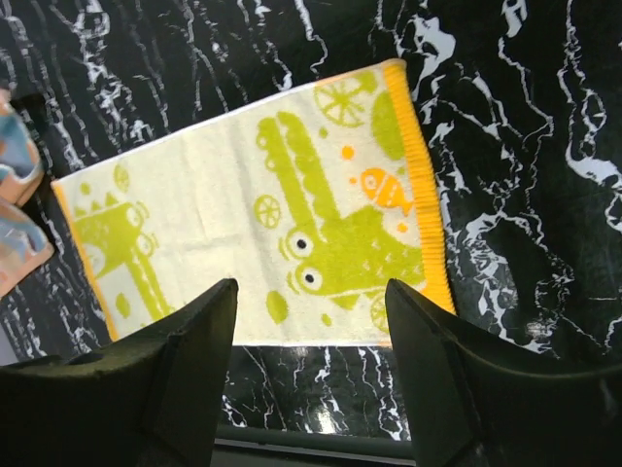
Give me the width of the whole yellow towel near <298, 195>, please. That'd be about 9.6 in.
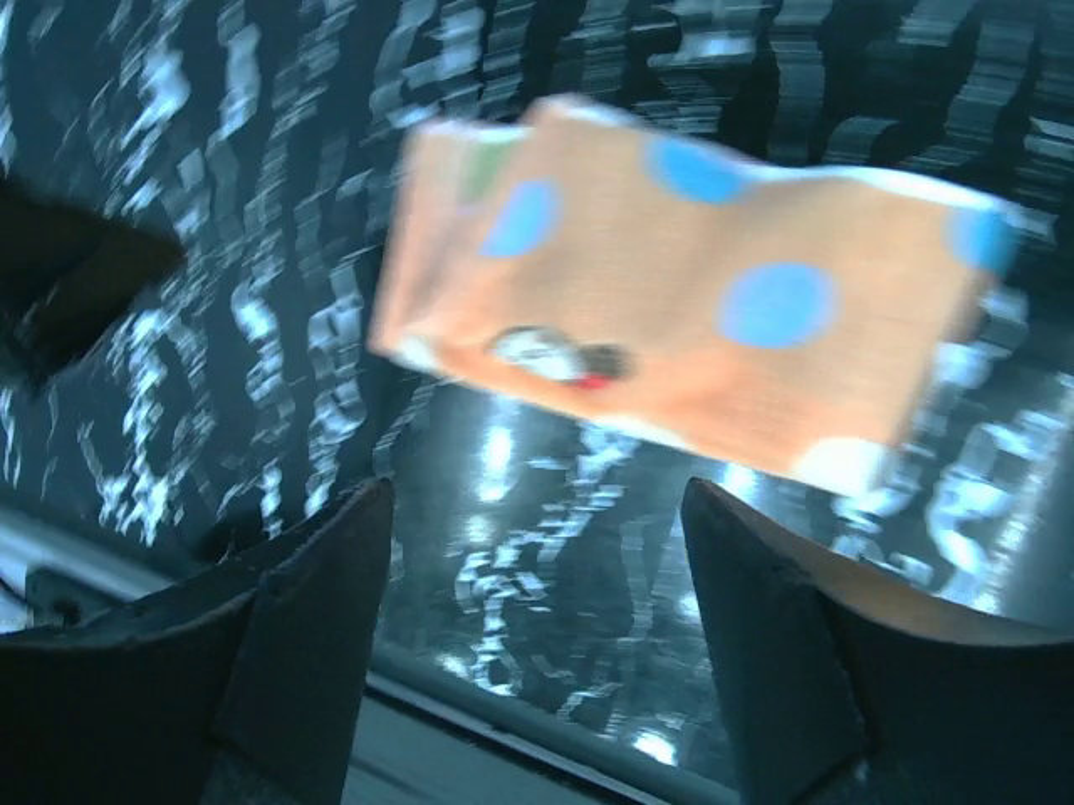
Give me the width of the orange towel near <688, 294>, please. That'd be about 5.4 in.
